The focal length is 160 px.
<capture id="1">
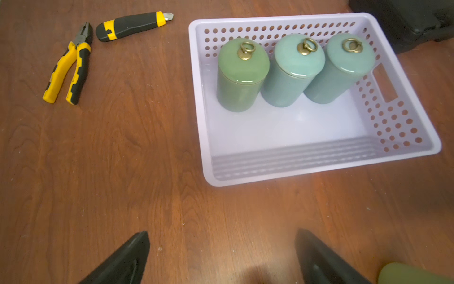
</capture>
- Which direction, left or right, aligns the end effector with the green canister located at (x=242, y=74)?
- Right
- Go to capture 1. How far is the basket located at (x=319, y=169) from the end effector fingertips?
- 16.6 centimeters
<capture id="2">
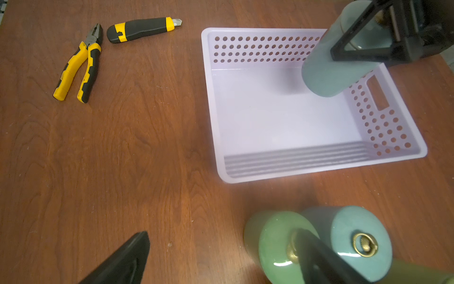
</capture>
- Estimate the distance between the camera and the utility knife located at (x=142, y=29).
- 34.7 centimeters
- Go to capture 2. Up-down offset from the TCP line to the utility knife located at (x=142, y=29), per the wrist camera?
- Up by 14.3 centimeters
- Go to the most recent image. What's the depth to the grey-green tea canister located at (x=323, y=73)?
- 23.0 centimeters
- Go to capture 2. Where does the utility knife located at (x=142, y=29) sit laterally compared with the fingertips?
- Left by 17.7 centimeters
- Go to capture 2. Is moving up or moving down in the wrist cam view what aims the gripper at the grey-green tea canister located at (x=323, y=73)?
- Up
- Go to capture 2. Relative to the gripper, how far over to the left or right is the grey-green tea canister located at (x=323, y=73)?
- Right by 14.5 centimeters
